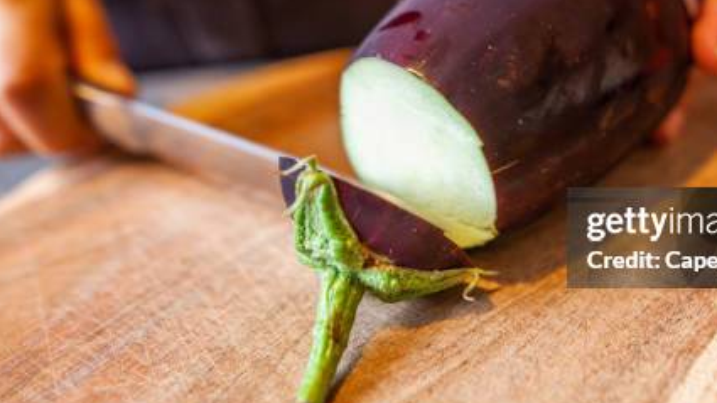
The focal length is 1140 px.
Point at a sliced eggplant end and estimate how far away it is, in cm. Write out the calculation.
Pixel: (417, 149)
Edge pixels: (348, 68), (491, 238)
Apparent size = √((491 − 348)² + (238 − 68)²) = 222 px
Physical size ≈ 6.6 cm
Depth = focal length × physical size / apparent size = 1140 × 6.6 / 222 = 33.9 cm
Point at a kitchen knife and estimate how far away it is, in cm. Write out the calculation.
Pixel: (262, 174)
Edge pixels: (73, 93), (468, 258)
Apparent size = √((468 − 73)² + (258 − 93)²) = 428 px
Physical size ≈ 14.2 cm
Depth = focal length × physical size / apparent size = 1140 × 14.2 / 428 = 37.8 cm
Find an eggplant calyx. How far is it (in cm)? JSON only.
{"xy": [348, 277], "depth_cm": 31.9}
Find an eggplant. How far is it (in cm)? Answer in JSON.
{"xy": [488, 110], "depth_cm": 32.3}
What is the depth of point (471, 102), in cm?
32.3
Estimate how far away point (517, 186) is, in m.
0.332
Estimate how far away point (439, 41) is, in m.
0.332
